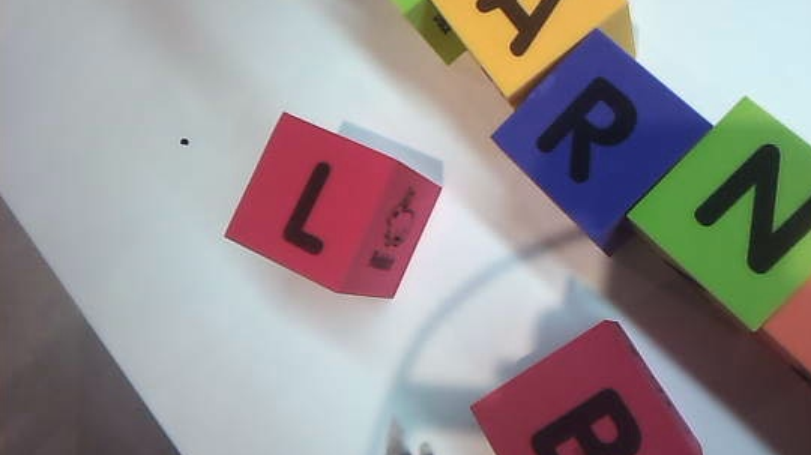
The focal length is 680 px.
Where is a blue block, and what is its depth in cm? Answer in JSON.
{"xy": [599, 129], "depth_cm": 21.5}
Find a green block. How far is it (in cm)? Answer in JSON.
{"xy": [750, 268], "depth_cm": 19.7}
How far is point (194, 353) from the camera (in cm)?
30.1
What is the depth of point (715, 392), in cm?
24.1
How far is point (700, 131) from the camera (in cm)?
20.7
